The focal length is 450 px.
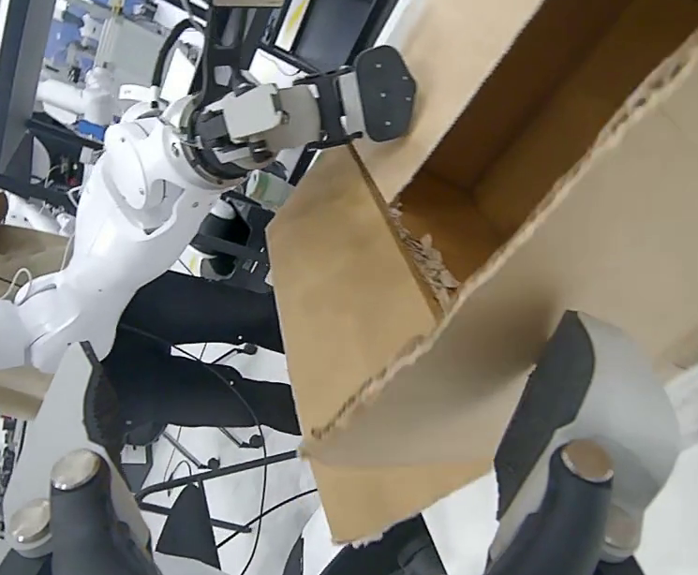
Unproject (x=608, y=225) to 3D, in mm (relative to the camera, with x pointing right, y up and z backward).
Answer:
(62, 14, -110)

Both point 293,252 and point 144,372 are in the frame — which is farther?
point 144,372

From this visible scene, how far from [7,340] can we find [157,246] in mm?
225

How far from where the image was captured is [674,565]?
26.6 centimetres

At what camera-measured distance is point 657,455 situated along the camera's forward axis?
78 millimetres

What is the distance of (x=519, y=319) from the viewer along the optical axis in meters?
0.12

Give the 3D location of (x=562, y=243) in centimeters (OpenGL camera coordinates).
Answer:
(5.1, 1.0, -11.0)

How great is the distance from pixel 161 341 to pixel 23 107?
0.51 meters

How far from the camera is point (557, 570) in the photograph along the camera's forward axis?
6.3cm

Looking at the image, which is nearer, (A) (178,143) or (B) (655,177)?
(B) (655,177)

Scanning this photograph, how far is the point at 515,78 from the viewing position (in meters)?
0.38

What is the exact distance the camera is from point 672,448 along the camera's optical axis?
0.08 m

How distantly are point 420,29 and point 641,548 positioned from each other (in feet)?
1.23

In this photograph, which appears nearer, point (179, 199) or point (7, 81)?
point (179, 199)

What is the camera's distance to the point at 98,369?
102mm

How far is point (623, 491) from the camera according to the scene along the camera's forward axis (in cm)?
7.7

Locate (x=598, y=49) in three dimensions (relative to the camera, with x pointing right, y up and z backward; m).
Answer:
(0.206, 0.197, -0.374)

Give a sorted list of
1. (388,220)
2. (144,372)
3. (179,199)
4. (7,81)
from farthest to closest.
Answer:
(144,372) > (7,81) > (179,199) > (388,220)

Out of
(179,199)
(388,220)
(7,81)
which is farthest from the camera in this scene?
(7,81)

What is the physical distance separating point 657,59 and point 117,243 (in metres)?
0.50

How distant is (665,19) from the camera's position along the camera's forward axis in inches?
13.12

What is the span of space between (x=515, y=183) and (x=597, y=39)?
132mm

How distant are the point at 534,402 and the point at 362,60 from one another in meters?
0.27
